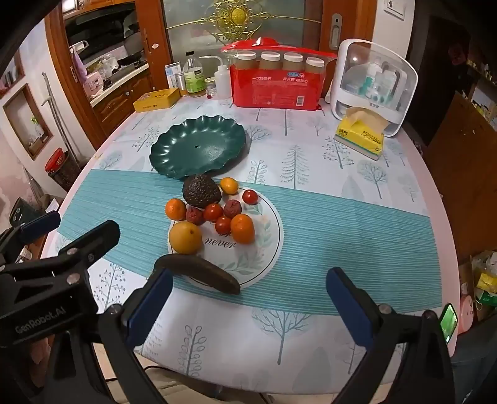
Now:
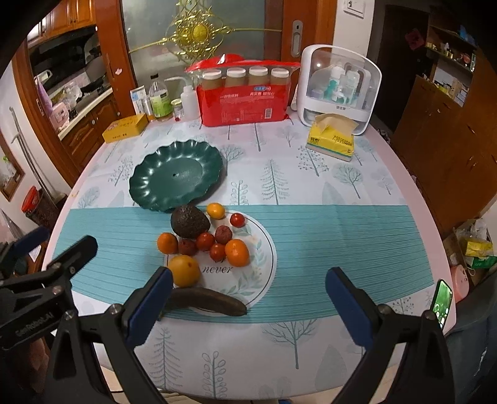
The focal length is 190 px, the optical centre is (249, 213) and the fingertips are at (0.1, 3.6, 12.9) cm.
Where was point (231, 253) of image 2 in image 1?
[236, 226]
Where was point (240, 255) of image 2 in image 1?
[245, 230]
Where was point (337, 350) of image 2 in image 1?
[327, 354]
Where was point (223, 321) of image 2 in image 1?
[213, 296]
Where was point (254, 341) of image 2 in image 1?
[241, 324]
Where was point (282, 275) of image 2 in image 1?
[285, 261]
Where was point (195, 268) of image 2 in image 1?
[197, 236]
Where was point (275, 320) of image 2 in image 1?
[268, 307]
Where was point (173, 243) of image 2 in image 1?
[181, 209]
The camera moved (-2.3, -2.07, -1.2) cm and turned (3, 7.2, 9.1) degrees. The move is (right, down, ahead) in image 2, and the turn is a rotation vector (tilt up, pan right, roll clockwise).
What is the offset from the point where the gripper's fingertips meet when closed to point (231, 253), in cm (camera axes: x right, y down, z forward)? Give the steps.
In image 1: (236, 226)
Lens distortion: small
Corrected for the turn = (236, 226) rotated by (-3, -7.2, -9.1) degrees = (215, 240)
Parallax in x = 215 - 231 = -16 px
Pixels from centre = 215 - 249 = -34 px
Depth = (focal length × move right - pixels from centre × move ahead) / parallax = (190 × (-2.3) - (-34) × (-1.2)) / (-16) = (-437 - 40.8) / (-16) = -477.8 / (-16) = 29.9 cm
Right of the camera = (x - centre x) × depth / focal length = (231 - 249) × 29.9 / 190 = -2.8 cm
Down from the camera = (y - centre y) × depth / focal length = (253 - 213) × 29.9 / 190 = 6.3 cm
From the fingertips = (right, down, depth) - fingertips = (-2.8, 6.3, 29.9) - (0.1, 3.6, 12.9) = (-2.9, 2.7, 17.0) cm
Would the fingertips close on that exact spot? no
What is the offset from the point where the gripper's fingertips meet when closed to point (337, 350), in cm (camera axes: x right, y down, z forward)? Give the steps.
In image 1: (327, 354)
Lens distortion: too large to triangulate
Depth ≈ 22.5 cm
Right of the camera ≈ 14.4 cm
Down from the camera ≈ 22.3 cm
From the fingertips = (right, down, depth) - fingertips = (14.4, 22.3, 22.5) - (0.1, 3.6, 12.9) = (14.3, 18.7, 9.6) cm
Would the fingertips close on that exact spot? no
